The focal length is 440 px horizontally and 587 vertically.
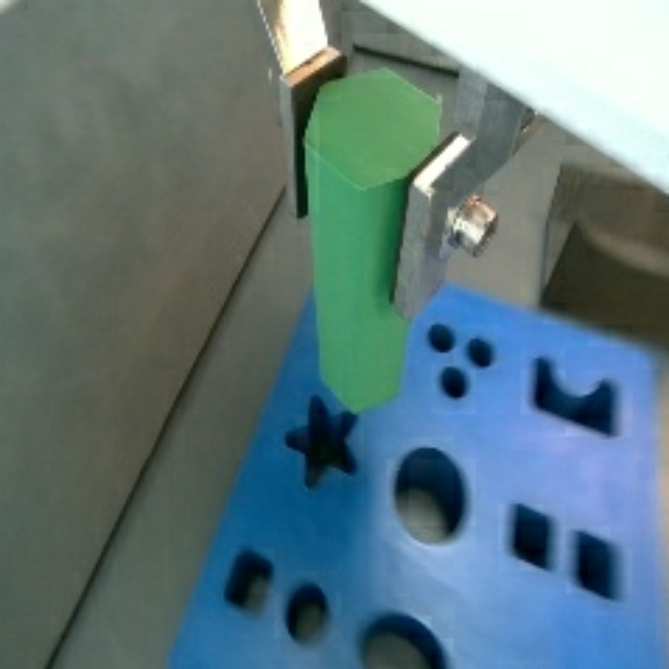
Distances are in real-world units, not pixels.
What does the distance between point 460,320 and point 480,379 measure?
0.117 feet

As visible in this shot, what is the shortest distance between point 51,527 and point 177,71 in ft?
0.88

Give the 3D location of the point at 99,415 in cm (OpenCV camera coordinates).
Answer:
(-15.3, 4.0, 28.4)

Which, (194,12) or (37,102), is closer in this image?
(37,102)

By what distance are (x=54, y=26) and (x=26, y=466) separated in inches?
8.45

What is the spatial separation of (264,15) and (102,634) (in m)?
0.27

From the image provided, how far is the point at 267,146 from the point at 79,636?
0.32 m

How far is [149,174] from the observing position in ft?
1.07

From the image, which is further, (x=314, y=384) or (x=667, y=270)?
(x=667, y=270)

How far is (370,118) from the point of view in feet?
0.43

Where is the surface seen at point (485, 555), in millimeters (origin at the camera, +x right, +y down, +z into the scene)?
(80, 88, 232)

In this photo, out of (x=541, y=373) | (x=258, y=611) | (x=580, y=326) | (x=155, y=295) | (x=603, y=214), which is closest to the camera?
(x=258, y=611)

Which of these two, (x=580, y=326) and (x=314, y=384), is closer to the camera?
(x=314, y=384)

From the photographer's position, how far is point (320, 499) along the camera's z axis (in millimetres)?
247

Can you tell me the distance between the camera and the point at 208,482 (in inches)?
11.94

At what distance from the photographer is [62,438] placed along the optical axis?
0.27 meters

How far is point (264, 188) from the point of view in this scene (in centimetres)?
40.5

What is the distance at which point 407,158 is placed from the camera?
0.404ft

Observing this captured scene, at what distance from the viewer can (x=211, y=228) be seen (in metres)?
0.36

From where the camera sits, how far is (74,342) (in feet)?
0.91

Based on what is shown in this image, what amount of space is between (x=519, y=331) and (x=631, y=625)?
5.34 inches

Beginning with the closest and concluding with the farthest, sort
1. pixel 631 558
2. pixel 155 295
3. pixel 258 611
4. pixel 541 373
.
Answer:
pixel 631 558
pixel 258 611
pixel 541 373
pixel 155 295

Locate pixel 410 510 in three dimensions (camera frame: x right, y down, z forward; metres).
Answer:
(0.049, 0.086, 0.286)
